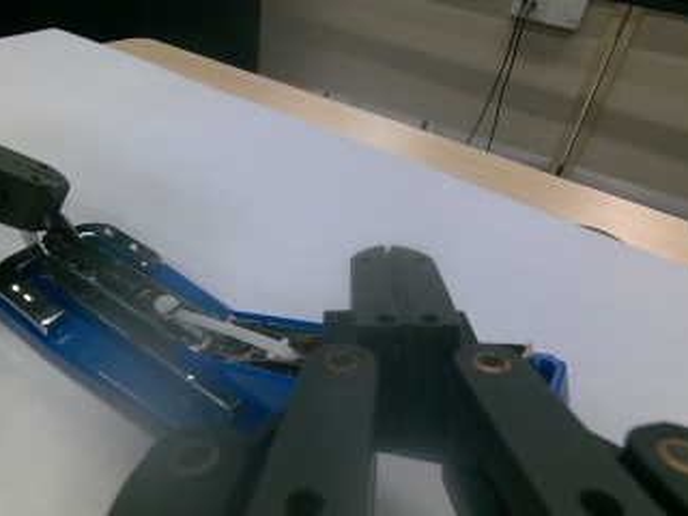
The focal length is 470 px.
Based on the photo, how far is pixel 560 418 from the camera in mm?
55

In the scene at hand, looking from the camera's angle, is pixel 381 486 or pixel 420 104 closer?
pixel 381 486

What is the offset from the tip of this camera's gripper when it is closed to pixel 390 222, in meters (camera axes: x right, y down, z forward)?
(0.016, -0.026, 0.152)

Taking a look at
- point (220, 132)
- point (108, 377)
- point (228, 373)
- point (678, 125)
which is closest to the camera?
point (228, 373)

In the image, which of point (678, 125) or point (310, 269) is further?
point (678, 125)

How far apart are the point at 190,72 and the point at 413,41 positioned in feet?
3.354

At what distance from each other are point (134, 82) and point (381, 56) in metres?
1.152

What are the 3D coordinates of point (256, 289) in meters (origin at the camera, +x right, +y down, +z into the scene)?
(-0.040, 0.014, 0.215)

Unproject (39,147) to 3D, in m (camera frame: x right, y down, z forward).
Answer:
(-0.193, -0.071, 0.296)

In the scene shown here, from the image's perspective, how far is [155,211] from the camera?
253 millimetres

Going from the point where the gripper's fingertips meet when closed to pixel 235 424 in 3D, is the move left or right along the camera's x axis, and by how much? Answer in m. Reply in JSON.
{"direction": "left", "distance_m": 0.042}

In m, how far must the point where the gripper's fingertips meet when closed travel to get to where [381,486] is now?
0.077

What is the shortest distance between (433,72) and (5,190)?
134.7 centimetres

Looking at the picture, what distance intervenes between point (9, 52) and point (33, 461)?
0.426 meters

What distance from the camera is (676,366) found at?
199 mm

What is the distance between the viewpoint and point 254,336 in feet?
0.461

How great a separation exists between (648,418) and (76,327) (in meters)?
0.218

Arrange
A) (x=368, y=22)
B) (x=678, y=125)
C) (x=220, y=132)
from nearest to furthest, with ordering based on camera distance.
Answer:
(x=220, y=132), (x=678, y=125), (x=368, y=22)

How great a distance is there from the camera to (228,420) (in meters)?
0.139

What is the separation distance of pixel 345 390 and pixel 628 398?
0.561ft

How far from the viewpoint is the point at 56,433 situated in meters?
0.154

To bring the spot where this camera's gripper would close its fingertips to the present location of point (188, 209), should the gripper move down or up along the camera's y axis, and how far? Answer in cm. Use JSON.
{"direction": "up", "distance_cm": 3.3}

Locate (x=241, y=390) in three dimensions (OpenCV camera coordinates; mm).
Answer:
(-31, 40, 143)

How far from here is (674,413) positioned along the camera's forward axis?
0.180 metres

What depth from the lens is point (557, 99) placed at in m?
1.250

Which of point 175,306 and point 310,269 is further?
point 310,269

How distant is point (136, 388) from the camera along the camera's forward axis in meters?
0.158
